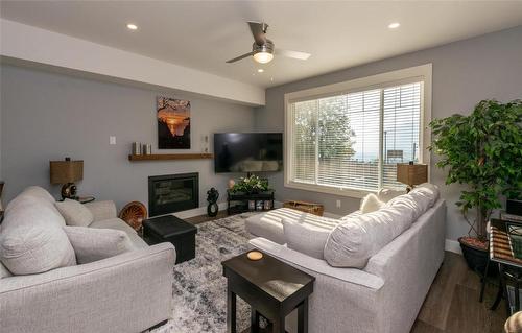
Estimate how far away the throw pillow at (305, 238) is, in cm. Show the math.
Endpoints: (281, 220), (329, 233)
True size ≈ 31.9 cm
Apparent size = √((329 − 281)² + (233 − 220)²) = 50 px
Focal length ≈ 240 px
Depth = focal length × true size / apparent size = 240 × 31.9 / 50 = 153.1 cm
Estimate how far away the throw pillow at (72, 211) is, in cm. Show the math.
Endpoints: (55, 203), (93, 220)
True size ≈ 40.8 cm
Apparent size = √((93 − 55)² + (220 − 203)²) = 42 px
Depth = focal length × true size / apparent size = 240 × 40.8 / 42 = 233.1 cm
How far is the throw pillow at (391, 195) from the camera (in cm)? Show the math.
Endpoints: (381, 200), (404, 189)
True size ≈ 33.0 cm
Apparent size = √((404 − 381)² + (200 − 189)²) = 25 px
Depth = focal length × true size / apparent size = 240 × 33.0 / 25 = 316.8 cm
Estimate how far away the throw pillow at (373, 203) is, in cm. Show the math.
Endpoints: (360, 203), (384, 203)
True size ≈ 26.4 cm
Apparent size = 384 − 360 = 24 px
Depth = focal length × true size / apparent size = 240 × 26.4 / 24 = 264.0 cm
